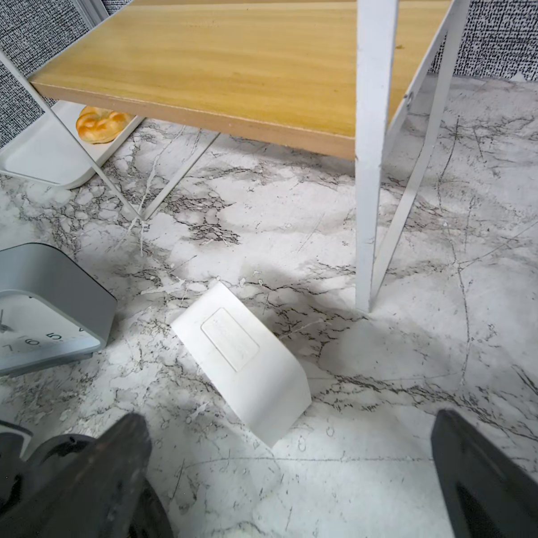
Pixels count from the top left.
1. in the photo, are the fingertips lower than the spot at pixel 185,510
no
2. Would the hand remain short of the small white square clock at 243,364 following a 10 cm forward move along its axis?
no
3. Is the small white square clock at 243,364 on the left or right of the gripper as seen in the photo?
left
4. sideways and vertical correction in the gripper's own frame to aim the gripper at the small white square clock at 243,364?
left by 2.7 cm; down by 3.4 cm
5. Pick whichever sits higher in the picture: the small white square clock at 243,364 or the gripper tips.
the small white square clock at 243,364
